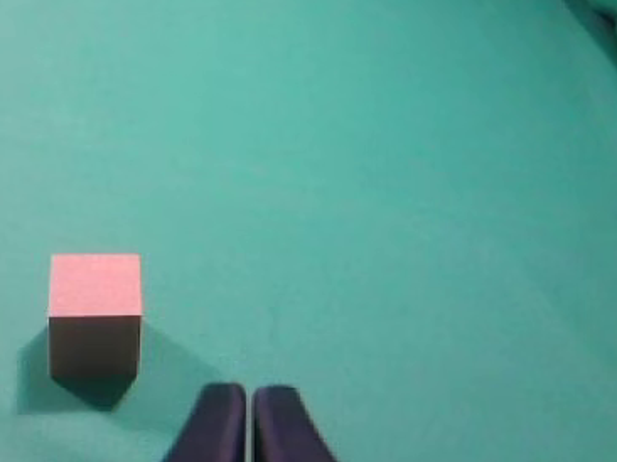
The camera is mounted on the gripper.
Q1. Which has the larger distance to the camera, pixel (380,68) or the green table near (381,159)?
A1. Pixel (380,68), by depth.

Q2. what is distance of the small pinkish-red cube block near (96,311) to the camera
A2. Maybe 26 cm.

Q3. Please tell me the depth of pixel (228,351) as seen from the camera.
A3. Somewhere near 29 cm.

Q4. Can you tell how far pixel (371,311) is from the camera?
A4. 32 cm, roughly.

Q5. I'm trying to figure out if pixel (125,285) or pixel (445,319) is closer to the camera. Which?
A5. Going with pixel (125,285).

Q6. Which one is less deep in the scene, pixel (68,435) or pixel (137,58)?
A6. Pixel (68,435) is closer.

